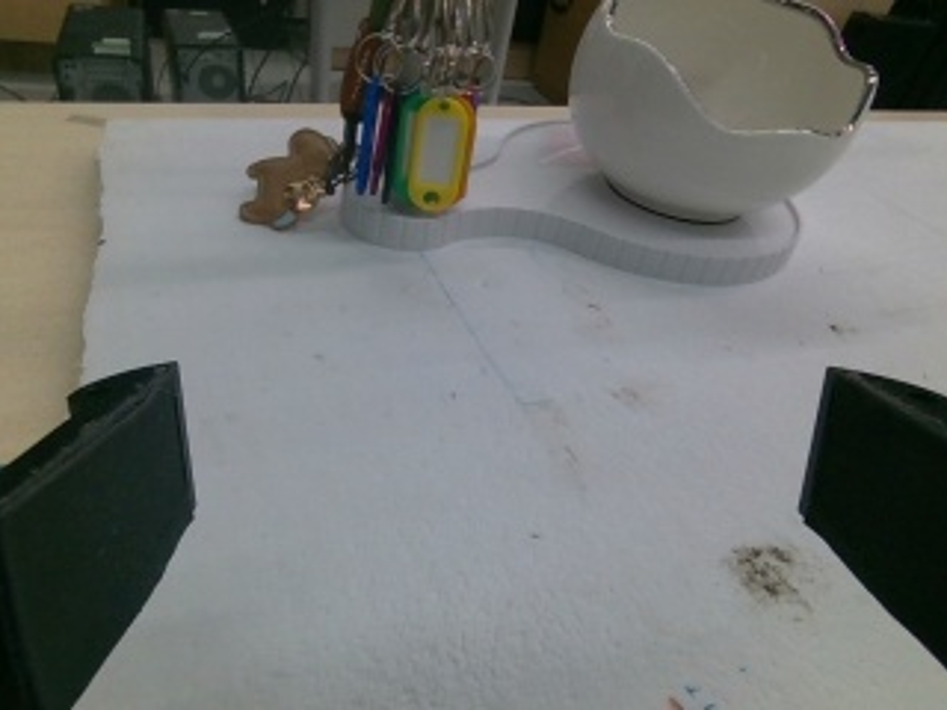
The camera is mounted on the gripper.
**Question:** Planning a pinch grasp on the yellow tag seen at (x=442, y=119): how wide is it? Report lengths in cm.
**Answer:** ~2.4cm

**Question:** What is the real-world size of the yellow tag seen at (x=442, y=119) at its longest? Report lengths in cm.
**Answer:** ~4.6cm

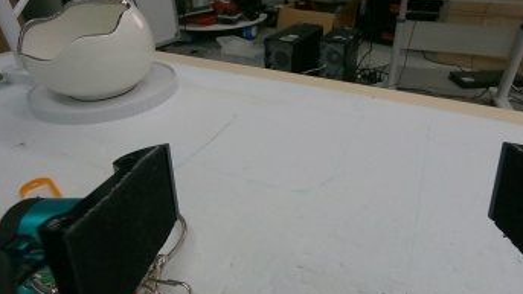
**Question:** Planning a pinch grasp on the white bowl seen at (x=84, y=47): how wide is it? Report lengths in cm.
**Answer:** ~12.7cm

